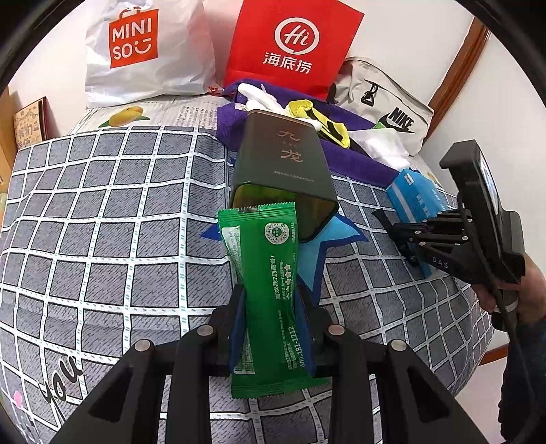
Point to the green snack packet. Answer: (269,273)
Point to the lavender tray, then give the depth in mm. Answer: Lavender tray not found.
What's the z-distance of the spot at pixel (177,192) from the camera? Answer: 176 millimeters.
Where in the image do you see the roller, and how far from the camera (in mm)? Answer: No roller in this image.
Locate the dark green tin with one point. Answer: (286,164)
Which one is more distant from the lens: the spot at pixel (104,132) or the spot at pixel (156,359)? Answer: The spot at pixel (104,132).
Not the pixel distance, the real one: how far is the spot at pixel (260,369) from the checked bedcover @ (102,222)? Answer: 174 millimeters.
